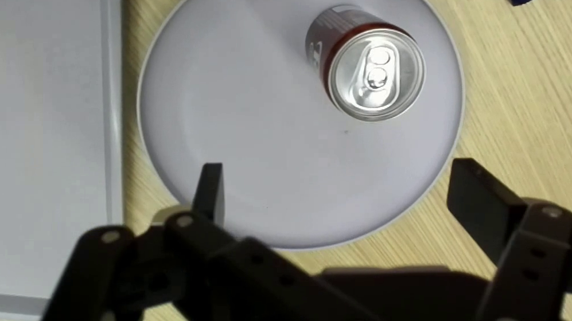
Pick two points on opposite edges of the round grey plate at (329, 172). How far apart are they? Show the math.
True size ~ 26.5 cm
Edge pixels: (169, 16), (435, 178)
Size in the image = sqrt((435 - 169)**2 + (178 - 16)**2) = 311 px
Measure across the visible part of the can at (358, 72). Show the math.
True size ~ 5.3 cm
Edge pixels: (340, 109), (384, 20)
Size in the image = sqrt((384 - 340)**2 + (109 - 20)**2) = 99 px
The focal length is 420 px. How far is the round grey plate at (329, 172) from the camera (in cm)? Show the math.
Distance = focal length * true size / size in the image = 420 * 26.5 / 311 = 35.8 cm
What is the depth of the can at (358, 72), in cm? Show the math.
Distance = focal length * true size / size in the image = 420 * 5.3 / 99 = 22.5 cm
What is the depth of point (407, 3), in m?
0.310
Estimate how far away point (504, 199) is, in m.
0.124
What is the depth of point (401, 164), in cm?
37.3
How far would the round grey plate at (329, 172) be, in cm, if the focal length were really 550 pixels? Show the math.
Distance = focal length * true size / size in the image = 550 * 26.5 / 311 = 46.9 cm
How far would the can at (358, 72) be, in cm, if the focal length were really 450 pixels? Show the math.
Distance = focal length * true size / size in the image = 450 * 5.3 / 99 = 24.1 cm
